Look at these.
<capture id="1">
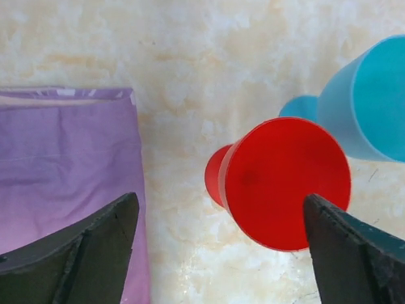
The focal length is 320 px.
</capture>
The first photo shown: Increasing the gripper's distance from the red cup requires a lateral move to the left.
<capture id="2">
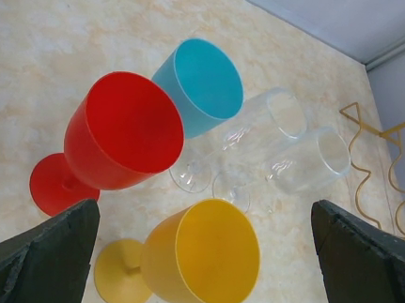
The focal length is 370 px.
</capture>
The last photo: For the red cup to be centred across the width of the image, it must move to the right.
